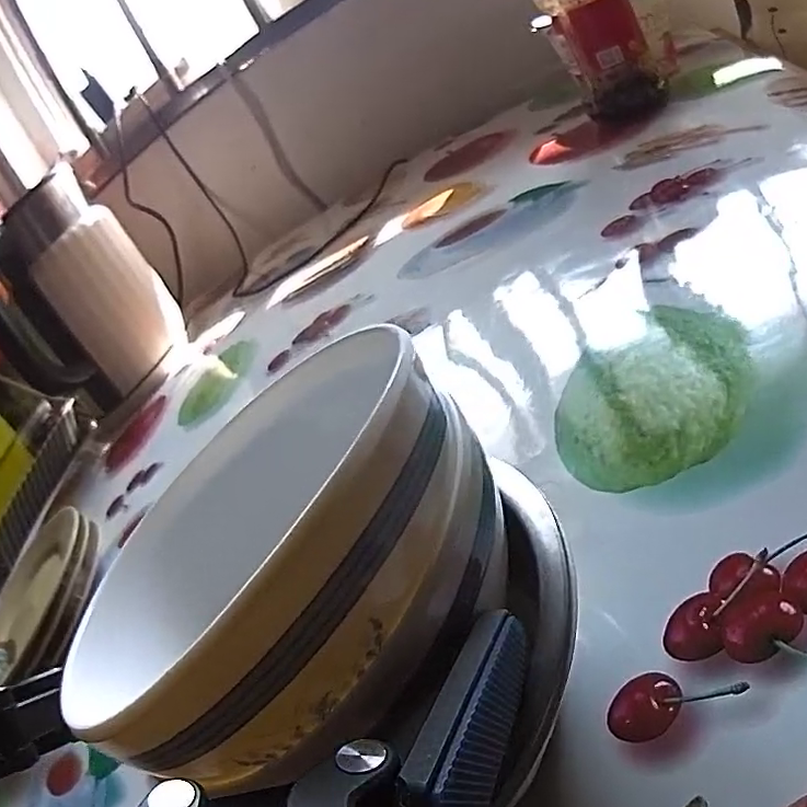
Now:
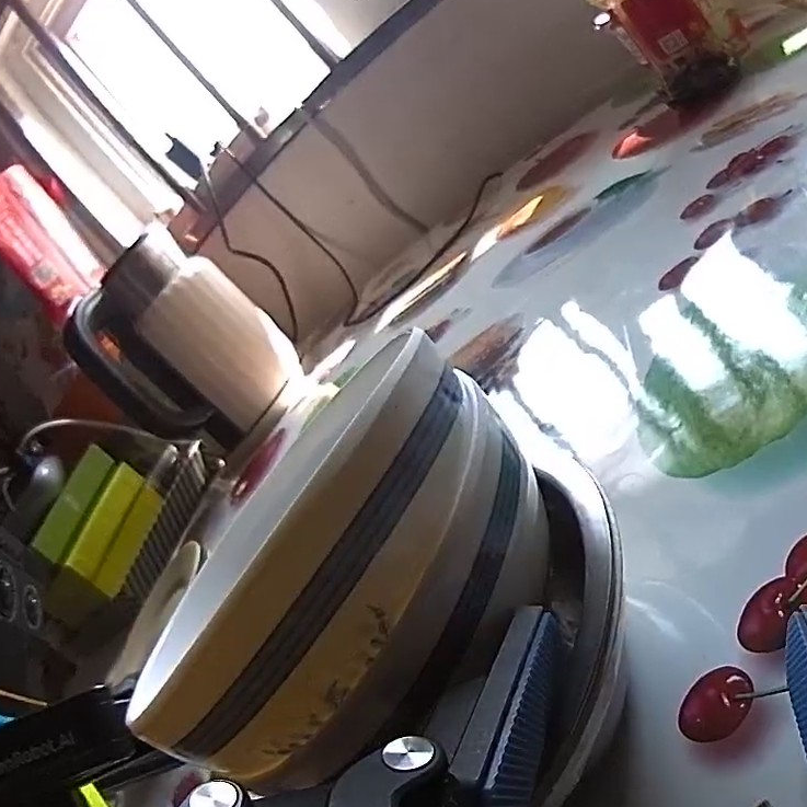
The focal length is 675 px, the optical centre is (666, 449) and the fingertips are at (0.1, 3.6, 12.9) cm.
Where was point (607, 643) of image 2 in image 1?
[567, 652]
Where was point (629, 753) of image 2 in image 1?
[559, 753]
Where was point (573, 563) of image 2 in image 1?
[525, 571]
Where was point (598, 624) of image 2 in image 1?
[556, 633]
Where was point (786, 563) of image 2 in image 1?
[709, 580]
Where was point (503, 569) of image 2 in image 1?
[484, 579]
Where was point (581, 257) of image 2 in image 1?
[496, 259]
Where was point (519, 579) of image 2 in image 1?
[486, 586]
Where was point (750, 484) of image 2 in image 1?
[672, 503]
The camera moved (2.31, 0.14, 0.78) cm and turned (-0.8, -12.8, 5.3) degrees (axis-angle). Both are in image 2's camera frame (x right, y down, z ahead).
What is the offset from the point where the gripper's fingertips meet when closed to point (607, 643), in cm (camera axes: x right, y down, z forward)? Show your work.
Match in image 1: (567, 652)
Lens distortion: small
With the camera's turn undone = (567, 652) rotated by (0.8, 12.8, -5.3) degrees = (737, 642)
Disparity in x = 737 - 607 = 130 px
Pixels from centre = 737 - 666 = 71 px
Depth = (focal length × move right - pixels from centre × move ahead) / disparity = (675 × 2.31 - 71 × 0.78) / 130 = (1559.25 - 55.38) / 130 = 1503.87 / 130 = 11.6 cm
Right of the camera = (x - centre x) × depth / focal length = (607 - 666) × 11.6 / 675 = -1.0 cm
Down from the camera = (y - centre y) × depth / focal length = (643 - 449) × 11.6 / 675 = 3.3 cm
Offset = (right, down, depth) - fingertips = (-1.0, 3.3, 11.6) - (0.1, 3.6, 12.9) = (-1.1, -0.3, -1.3) cm
Would closing now pinch that exact spot? yes
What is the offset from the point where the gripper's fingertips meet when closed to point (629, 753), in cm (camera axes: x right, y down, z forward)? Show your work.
Match in image 1: (559, 753)
Lens distortion: large, but it has little effect on this depth
With the camera's turn undone = (559, 753) rotated by (0.8, 12.8, -5.3) degrees = (738, 742)
Disparity in x = 738 - 629 = 109 px
Pixels from centre = 738 - 666 = 72 px
Depth = (focal length × move right - pixels from centre × move ahead) / disparity = (675 × 2.31 - 72 × 0.78) / 109 = (1559.25 - 56.16) / 109 = 1503.09 / 109 = 13.8 cm
Right of the camera ≈ -0.8 cm
Down from the camera ≈ 6.7 cm
Offset = (right, down, depth) - fingertips = (-0.8, 6.7, 13.8) - (0.1, 3.6, 12.9) = (-0.9, 3.1, 0.9) cm
Would closing now pinch that exact spot? no
